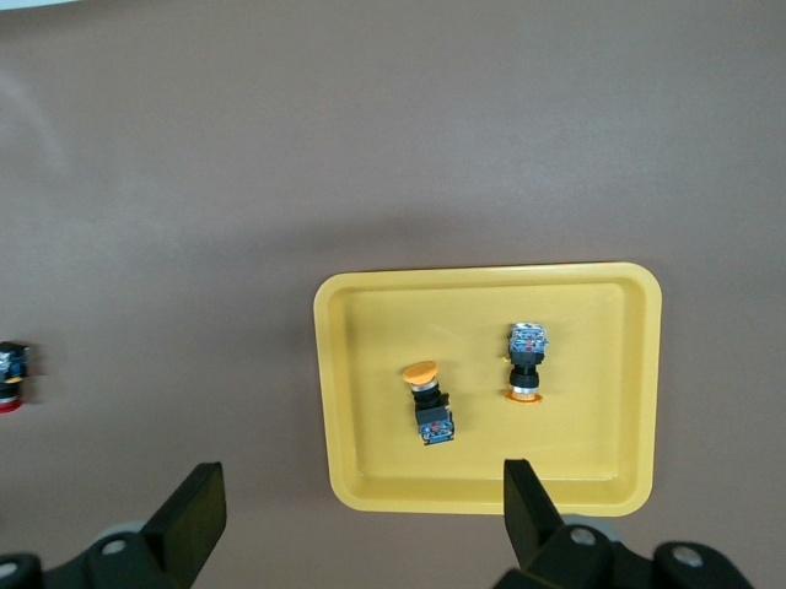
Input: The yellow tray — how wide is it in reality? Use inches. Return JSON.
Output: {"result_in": 13.1}
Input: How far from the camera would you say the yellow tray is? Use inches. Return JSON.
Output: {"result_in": 20.1}
